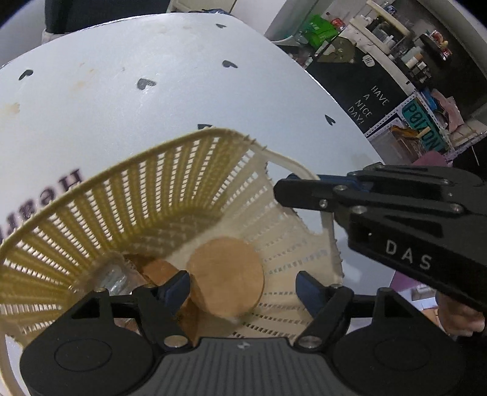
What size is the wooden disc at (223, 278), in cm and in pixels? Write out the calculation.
Physical size ~ 6.7 cm
Opposite edges: (212, 315), (237, 238)
Size in pixels = sqrt((237 - 212)**2 + (315 - 238)**2) = 81 px
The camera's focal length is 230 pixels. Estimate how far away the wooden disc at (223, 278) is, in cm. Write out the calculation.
Depth = focal length * physical size / size in pixels = 230 * 6.7 / 81 = 19.0 cm
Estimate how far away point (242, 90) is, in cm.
30.6
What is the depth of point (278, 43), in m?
1.24
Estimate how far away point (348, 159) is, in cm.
35.5
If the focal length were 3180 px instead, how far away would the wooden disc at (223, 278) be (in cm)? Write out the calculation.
Depth = focal length * physical size / size in pixels = 3180 * 6.7 / 81 = 263.0 cm
